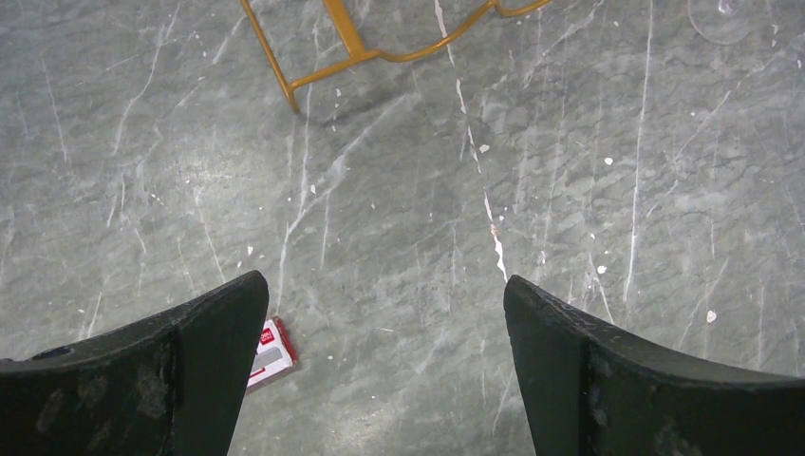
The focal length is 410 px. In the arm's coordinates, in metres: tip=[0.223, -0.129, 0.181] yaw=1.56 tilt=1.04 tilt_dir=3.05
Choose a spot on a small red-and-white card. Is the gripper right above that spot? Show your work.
Small red-and-white card: at (268, 354)
Where the gripper would land: (364, 285)
Error right in the picture ≈ -0.067 m
Error up in the picture ≈ -0.050 m
Picture right, in the arm's axes = (cos(yaw), sin(yaw)) = (cos(1.56), sin(1.56)) = (0.011, 1.000)
Picture up, in the arm's axes = (-sin(yaw), cos(yaw)) = (-1.000, 0.011)
Move = error right × picture right + error up × picture up = -0.067 × (0.011, 1.000) + (-0.050) × (-1.000, 0.011) = (0.049, -0.068) m
Goal = tip + move = (0.223, -0.129) + (0.049, -0.068) = (0.272, -0.197) m
Length of the move = √(0.049² + (-0.068)²) = 0.084 m
Lined up (within 0.02 m)? 0.084 ≥ 0.02, so no
